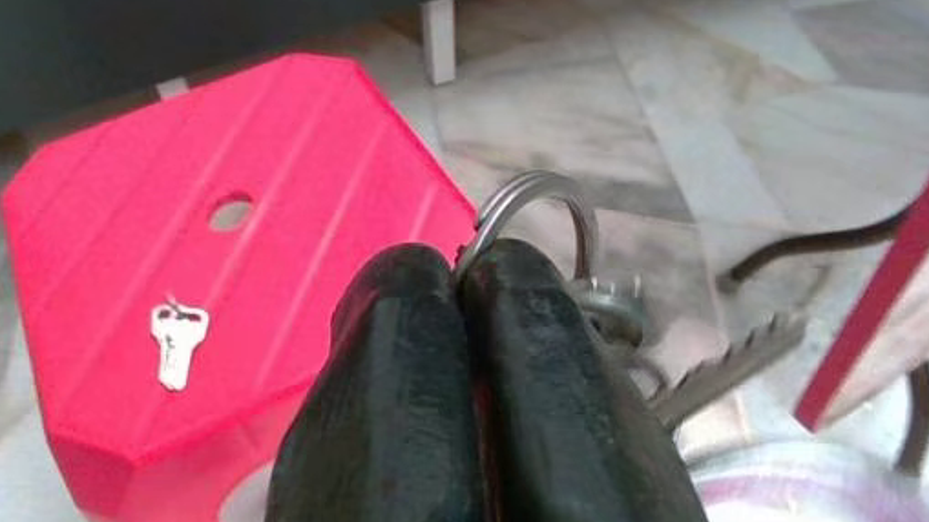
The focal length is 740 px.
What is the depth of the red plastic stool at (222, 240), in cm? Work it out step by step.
Physical size ≈ 32.2 cm
Edge pixels: (77, 505), (323, 59)
Size in the image = √((323 - 77)² + (505 - 59)²) = 509 px
Distance from the camera = focal length · physical size / size in the image = 740 · 32.2 / 509 = 46.8 cm
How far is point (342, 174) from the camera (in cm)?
45.0
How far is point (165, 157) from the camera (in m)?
0.477
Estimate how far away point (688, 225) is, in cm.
95.2
